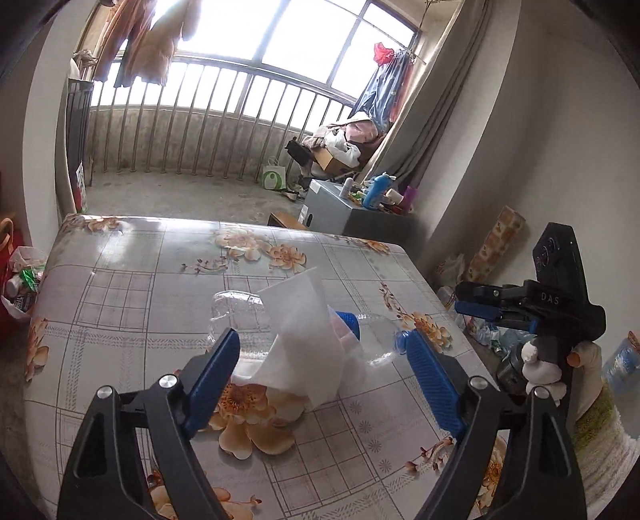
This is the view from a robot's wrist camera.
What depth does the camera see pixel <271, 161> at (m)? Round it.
It's 2.12 meters away.
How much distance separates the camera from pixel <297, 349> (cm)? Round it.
19 centimeters, roughly.
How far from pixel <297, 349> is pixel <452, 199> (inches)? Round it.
Around 56 inches, point to point.
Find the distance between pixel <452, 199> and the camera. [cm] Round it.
It's 127 centimeters away.
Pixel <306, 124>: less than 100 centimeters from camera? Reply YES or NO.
NO.
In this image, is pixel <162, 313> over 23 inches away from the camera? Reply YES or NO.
NO.
